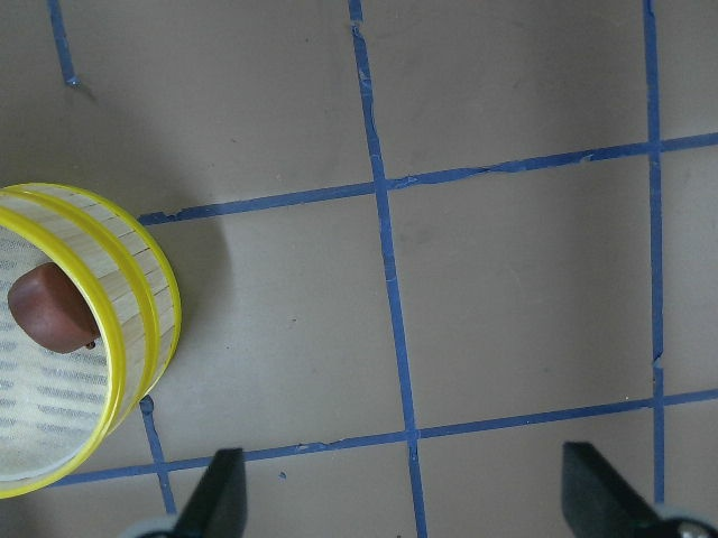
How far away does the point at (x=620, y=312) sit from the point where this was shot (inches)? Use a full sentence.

The point at (x=620, y=312) lies at roughly 18.9 inches from the camera.

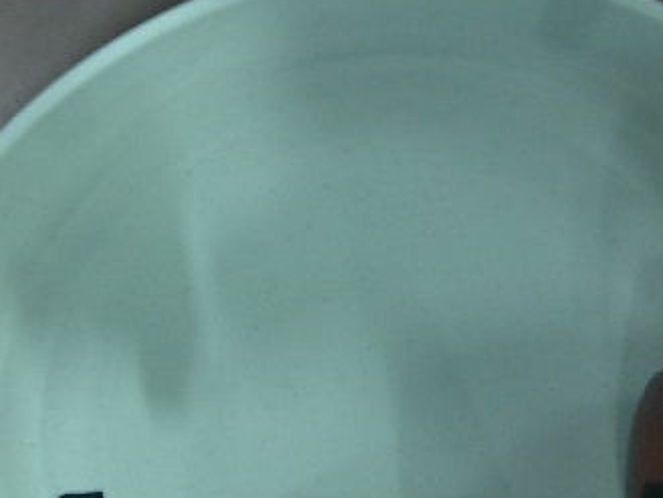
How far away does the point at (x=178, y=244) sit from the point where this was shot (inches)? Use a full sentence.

The point at (x=178, y=244) lies at roughly 7.2 inches from the camera.

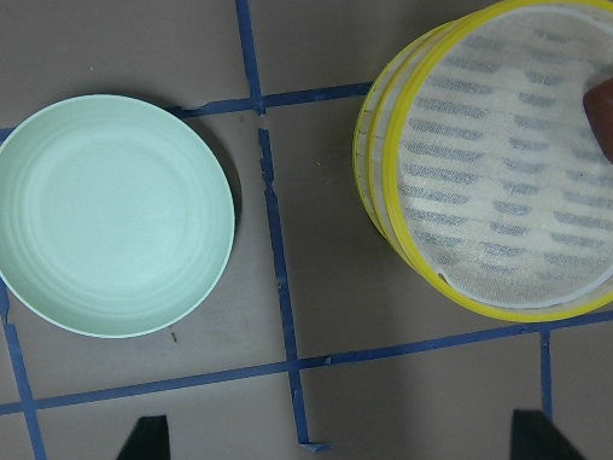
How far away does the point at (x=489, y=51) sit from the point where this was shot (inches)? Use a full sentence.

The point at (x=489, y=51) lies at roughly 15.5 inches from the camera.

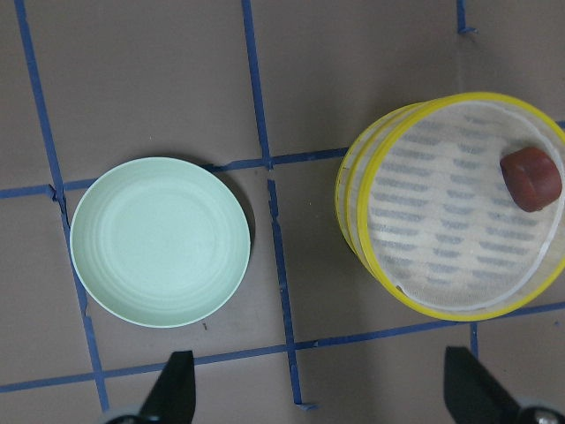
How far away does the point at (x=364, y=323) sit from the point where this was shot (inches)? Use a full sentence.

The point at (x=364, y=323) lies at roughly 20.9 inches from the camera.

